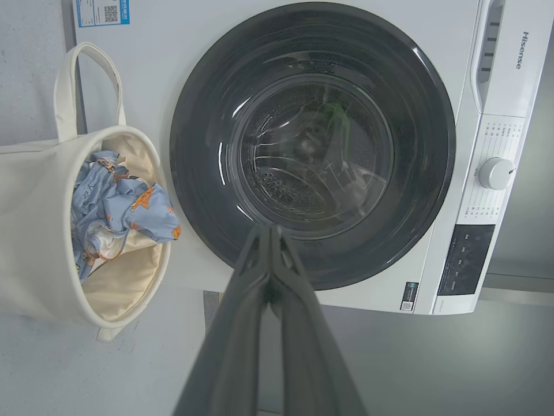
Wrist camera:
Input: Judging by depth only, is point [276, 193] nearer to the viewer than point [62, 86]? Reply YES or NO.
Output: NO
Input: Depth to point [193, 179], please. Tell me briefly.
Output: The photo places point [193, 179] at a depth of 513 mm.
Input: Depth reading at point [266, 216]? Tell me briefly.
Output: Point [266, 216] lies at roughly 550 mm from the camera.
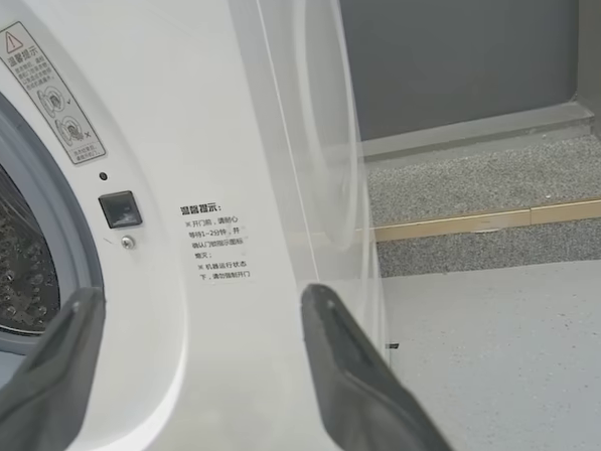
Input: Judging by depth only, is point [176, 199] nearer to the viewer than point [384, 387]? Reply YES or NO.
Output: NO
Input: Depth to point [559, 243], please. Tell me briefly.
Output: The photo places point [559, 243] at a depth of 969 mm.
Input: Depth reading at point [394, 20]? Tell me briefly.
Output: Point [394, 20] lies at roughly 1125 mm from the camera.
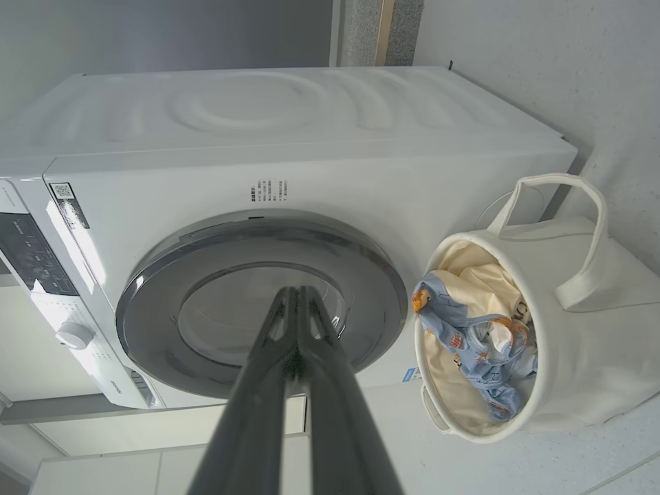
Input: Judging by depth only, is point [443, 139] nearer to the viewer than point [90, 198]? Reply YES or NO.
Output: NO
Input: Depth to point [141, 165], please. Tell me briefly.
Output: The photo places point [141, 165] at a depth of 388 mm.
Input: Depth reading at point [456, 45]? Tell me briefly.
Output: Point [456, 45] lies at roughly 799 mm from the camera.
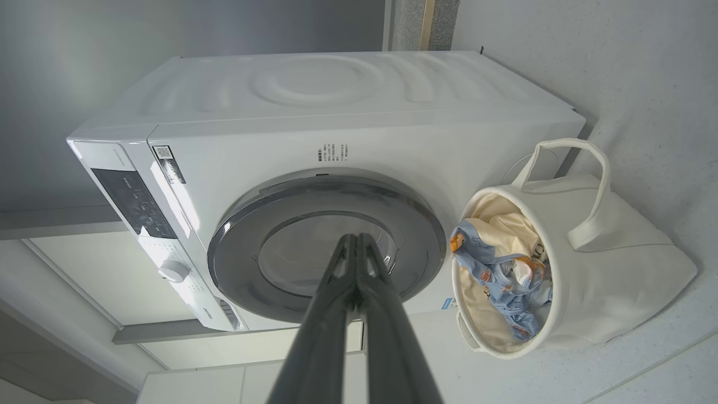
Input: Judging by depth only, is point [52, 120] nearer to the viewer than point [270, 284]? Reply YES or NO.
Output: NO
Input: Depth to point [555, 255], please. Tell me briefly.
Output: The photo places point [555, 255] at a depth of 326 mm.
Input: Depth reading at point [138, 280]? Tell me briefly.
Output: Point [138, 280] lies at roughly 1662 mm from the camera.
